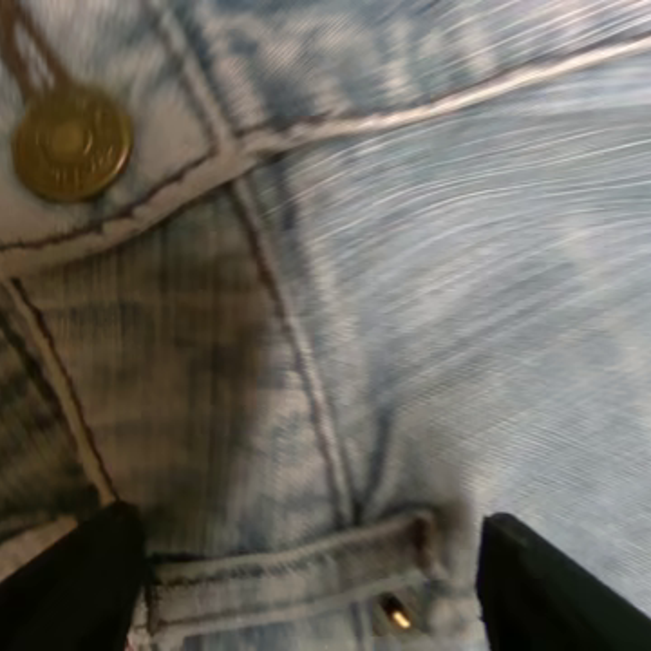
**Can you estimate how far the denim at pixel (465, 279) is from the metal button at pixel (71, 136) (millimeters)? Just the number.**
75

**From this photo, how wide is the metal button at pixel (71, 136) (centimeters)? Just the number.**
1.8

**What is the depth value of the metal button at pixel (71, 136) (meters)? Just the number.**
0.092

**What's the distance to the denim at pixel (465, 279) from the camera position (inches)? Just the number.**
4.5

